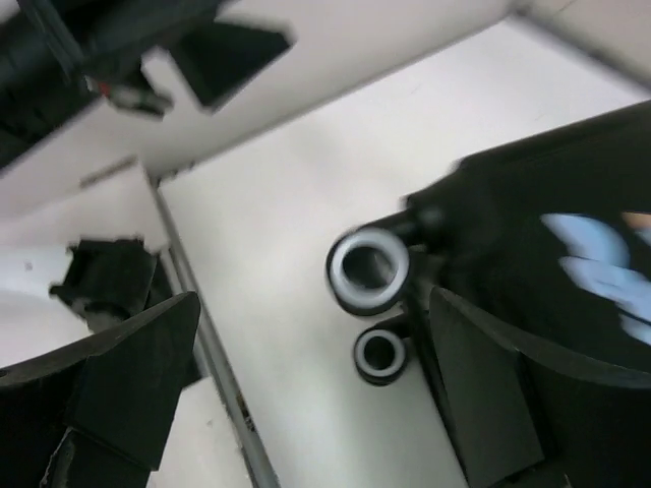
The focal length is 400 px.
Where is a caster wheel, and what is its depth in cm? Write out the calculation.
Pixel: (378, 350)
Edge pixels: (354, 344), (403, 369)
Span in pixels = √((403 − 354)² + (369 − 344)²) = 55 px
Real span ≈ 5.4 cm
Distance from the camera = focal length × real span / span in pixels = 400 × 5.4 / 55 = 39.3 cm
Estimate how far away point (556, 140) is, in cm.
28.7
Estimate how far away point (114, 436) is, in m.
0.09
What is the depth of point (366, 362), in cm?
40.6
